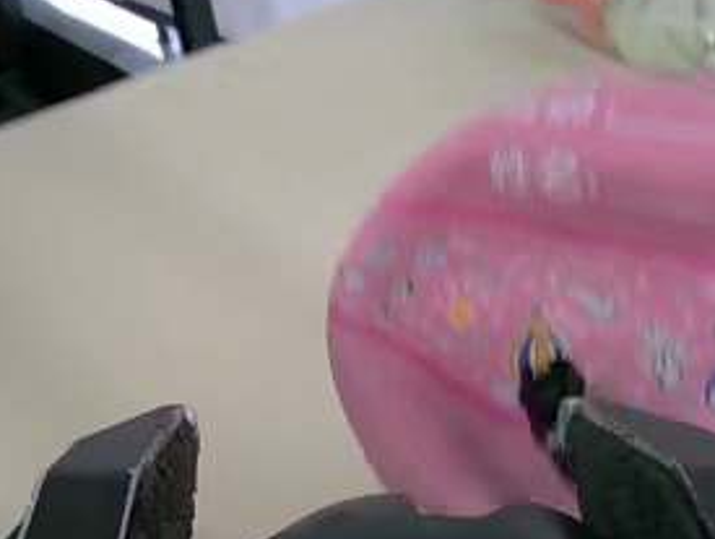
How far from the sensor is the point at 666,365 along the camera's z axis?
0.961ft

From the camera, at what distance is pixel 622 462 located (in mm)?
82

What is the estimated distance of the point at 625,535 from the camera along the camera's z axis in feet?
0.266

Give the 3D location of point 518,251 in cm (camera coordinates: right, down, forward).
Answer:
(5.0, -0.5, 32.2)

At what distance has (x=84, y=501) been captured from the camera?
0.234ft

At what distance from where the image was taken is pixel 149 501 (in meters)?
0.076

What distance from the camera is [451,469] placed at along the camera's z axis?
0.956 ft

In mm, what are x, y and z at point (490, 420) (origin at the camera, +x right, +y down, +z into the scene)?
(39, 44, 298)

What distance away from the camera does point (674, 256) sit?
0.304m

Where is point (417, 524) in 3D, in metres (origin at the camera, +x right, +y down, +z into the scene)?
(0.005, 0.020, 0.080)

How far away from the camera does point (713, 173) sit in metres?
0.292

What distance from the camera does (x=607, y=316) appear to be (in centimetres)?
31.2
